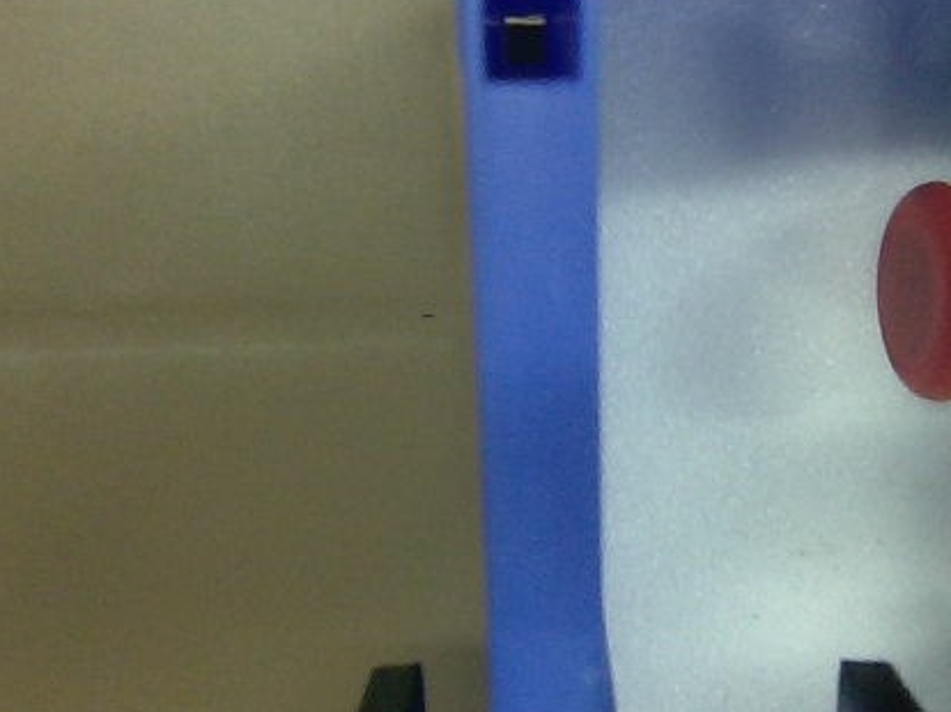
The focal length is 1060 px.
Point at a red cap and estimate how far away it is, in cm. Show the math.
Pixel: (942, 295)
Edges: (940, 182), (940, 398)
Size in pixels = 398 - 182 = 216 px
Actual size ~ 3.8 cm
Distance from the camera = focal length * actual size / size in pixels = 1060 * 3.8 / 216 = 18.6 cm
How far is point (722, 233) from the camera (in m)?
0.214
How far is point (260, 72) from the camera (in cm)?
21.5
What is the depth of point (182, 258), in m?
0.223
